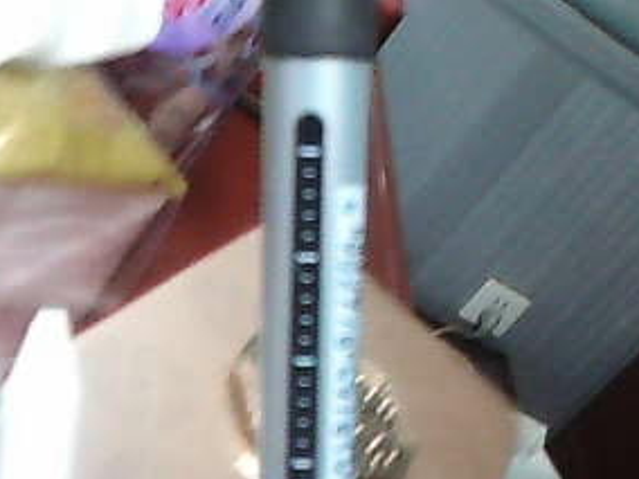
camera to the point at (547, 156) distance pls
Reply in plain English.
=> The depth is 145.9 centimeters.
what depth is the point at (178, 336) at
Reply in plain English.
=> Estimated at 21.4 centimeters.
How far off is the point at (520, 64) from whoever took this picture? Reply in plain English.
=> Close to 138.9 centimeters.
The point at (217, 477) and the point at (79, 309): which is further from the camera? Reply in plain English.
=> The point at (79, 309) is the more distant one.
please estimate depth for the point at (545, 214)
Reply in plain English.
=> 150.9 centimeters or so.
